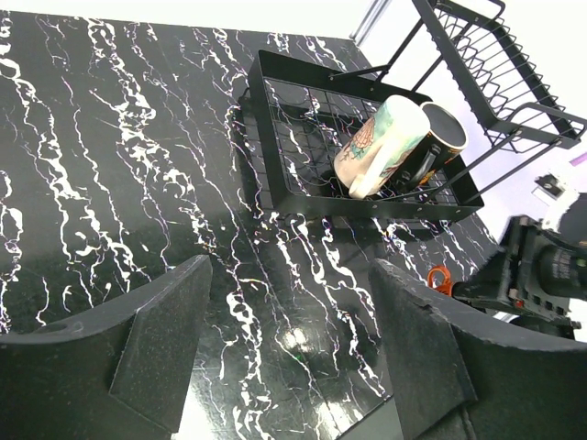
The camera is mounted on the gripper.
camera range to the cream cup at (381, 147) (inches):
20.1
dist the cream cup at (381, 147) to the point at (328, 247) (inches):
6.5
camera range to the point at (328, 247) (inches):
21.3
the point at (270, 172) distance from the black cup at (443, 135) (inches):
11.4
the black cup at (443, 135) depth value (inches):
22.6
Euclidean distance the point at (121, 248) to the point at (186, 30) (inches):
17.8
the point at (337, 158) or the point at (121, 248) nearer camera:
point at (121, 248)
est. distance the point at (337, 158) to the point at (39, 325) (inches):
17.8
